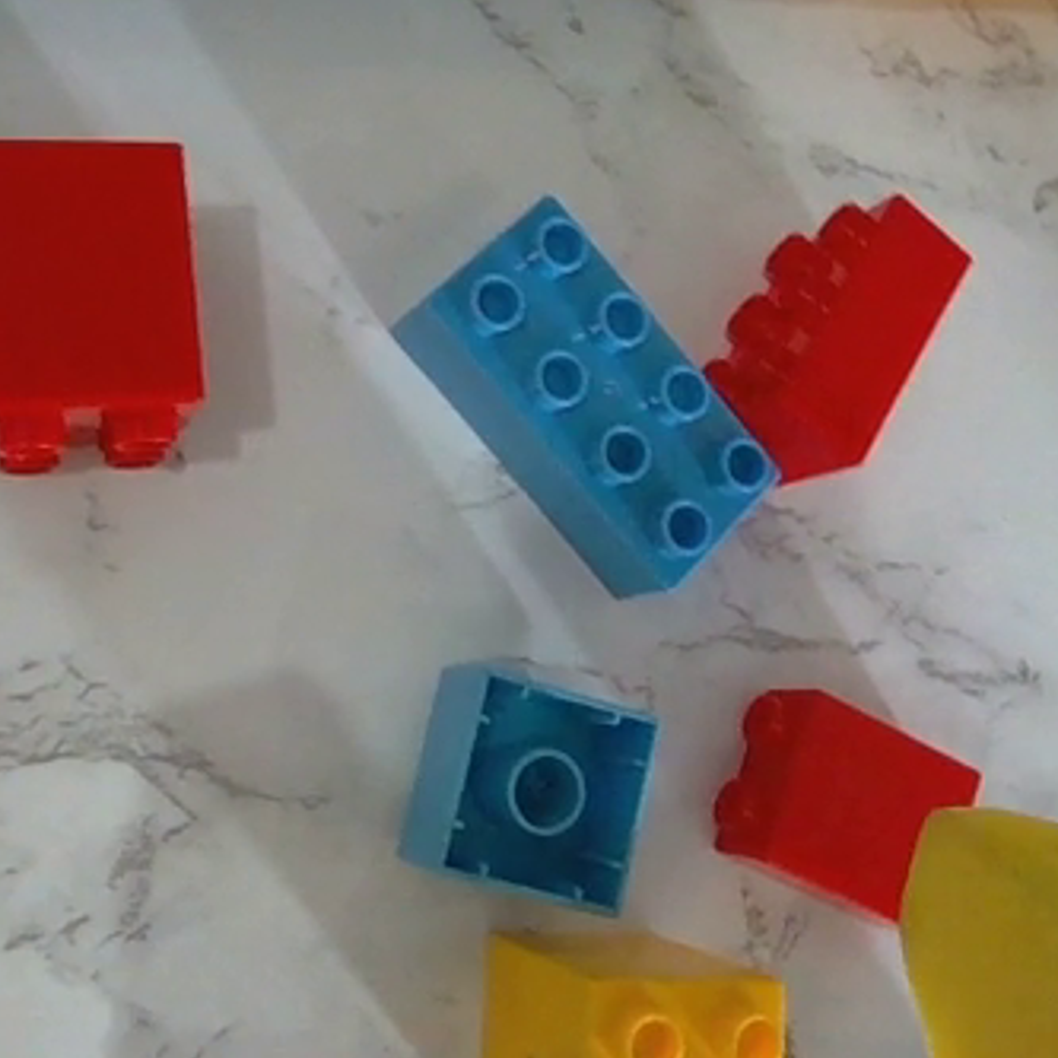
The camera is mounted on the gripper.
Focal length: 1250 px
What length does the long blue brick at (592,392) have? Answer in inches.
2.4 in
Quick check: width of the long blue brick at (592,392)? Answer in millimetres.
36 mm
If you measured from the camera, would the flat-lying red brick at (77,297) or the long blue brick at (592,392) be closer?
the flat-lying red brick
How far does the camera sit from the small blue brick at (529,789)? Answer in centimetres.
20.0 cm
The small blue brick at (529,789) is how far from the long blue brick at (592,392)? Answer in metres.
0.066 m
